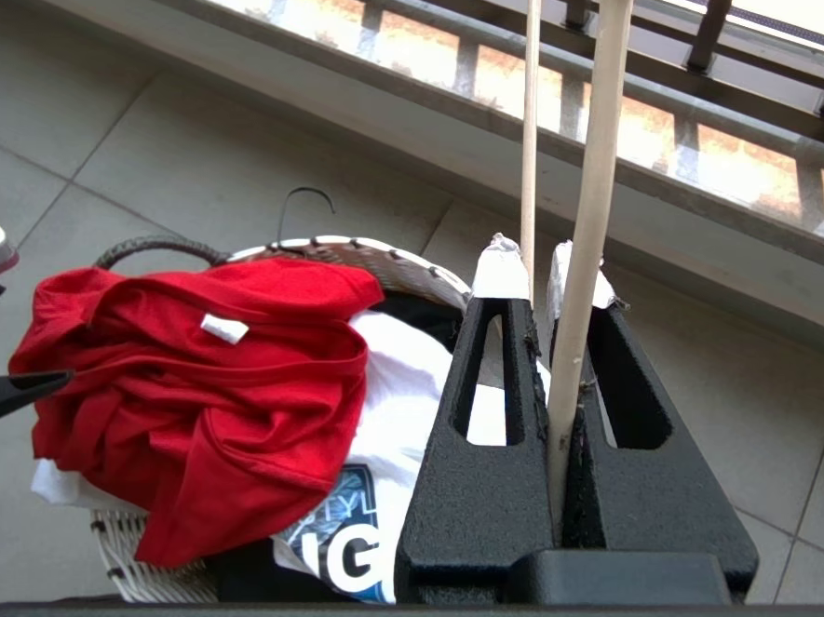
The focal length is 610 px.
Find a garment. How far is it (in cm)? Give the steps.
Location: (199, 422)
Endpoints: (38, 422), (362, 404)
Span in pixels = sqrt((362 - 38)**2 + (422 - 404)**2) = 324 px
Physical span ~ 22.8 cm
Depth = focal length * physical span / span in pixels = 610 * 22.8 / 324 = 42.9 cm
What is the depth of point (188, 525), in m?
0.419
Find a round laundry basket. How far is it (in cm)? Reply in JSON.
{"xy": [150, 583], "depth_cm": 46.5}
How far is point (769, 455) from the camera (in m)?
0.748
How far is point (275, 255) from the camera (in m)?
0.534
